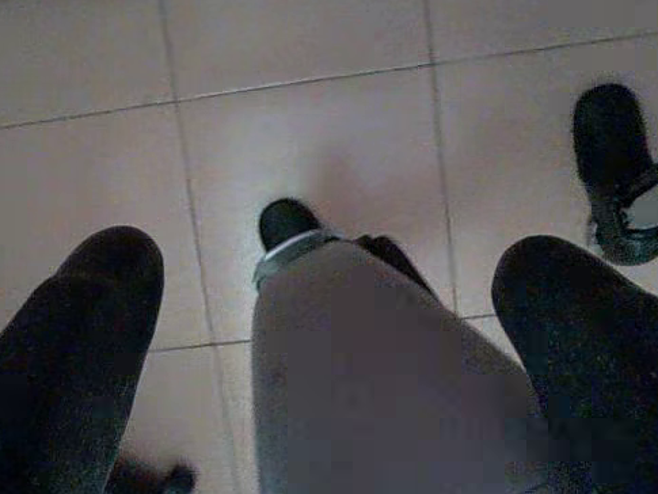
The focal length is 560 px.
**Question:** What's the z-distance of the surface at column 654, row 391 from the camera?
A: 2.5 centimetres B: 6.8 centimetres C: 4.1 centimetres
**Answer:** B

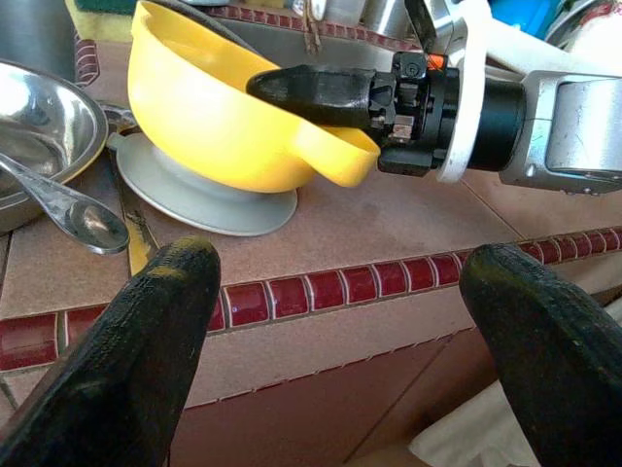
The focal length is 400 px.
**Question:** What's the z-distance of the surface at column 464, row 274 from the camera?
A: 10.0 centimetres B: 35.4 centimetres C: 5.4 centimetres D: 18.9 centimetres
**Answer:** A

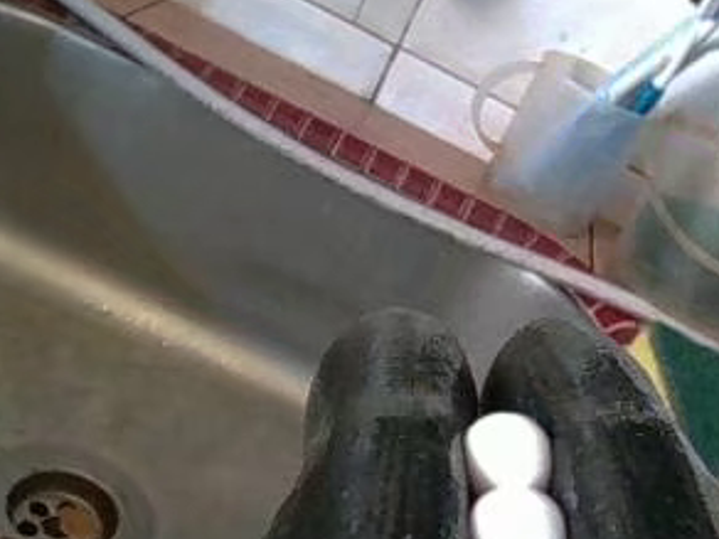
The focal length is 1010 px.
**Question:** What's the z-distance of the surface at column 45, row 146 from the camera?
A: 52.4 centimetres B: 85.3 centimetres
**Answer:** A

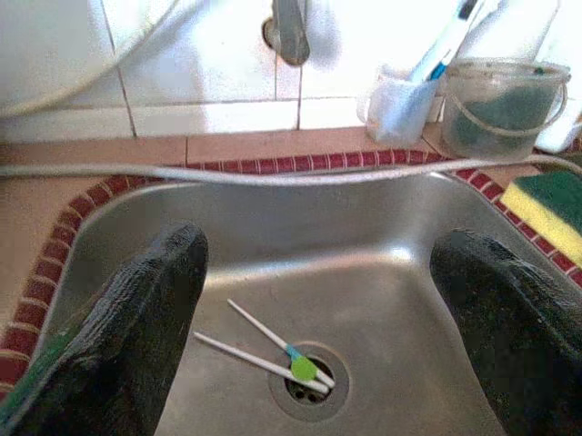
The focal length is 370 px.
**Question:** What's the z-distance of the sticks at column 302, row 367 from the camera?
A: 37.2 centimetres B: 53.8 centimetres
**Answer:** A

